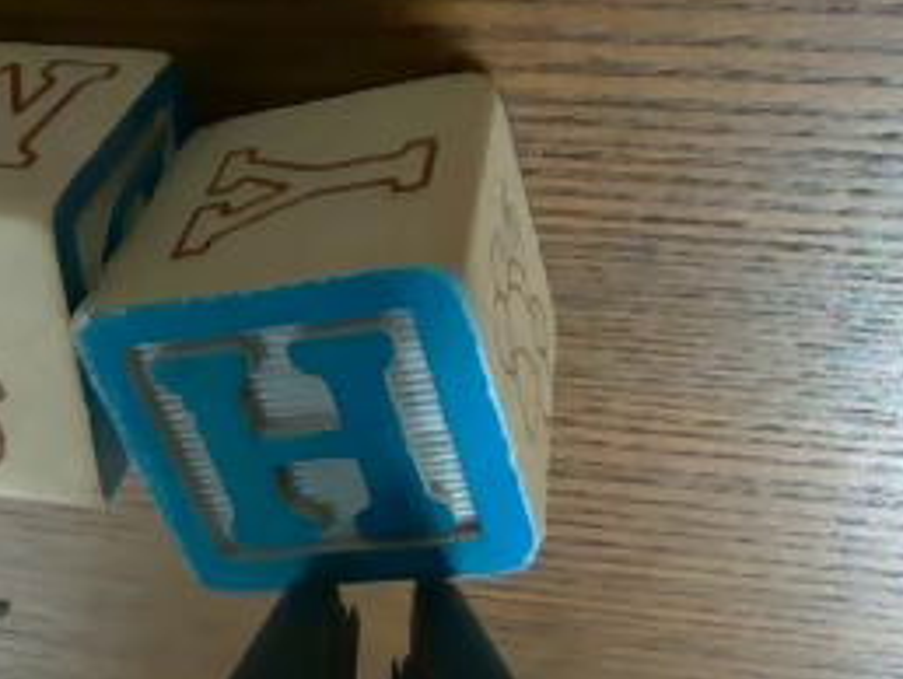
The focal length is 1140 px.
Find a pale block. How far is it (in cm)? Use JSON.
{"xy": [313, 323], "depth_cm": 7.9}
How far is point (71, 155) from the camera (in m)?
0.09
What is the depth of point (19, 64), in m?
0.10
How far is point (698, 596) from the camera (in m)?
0.13
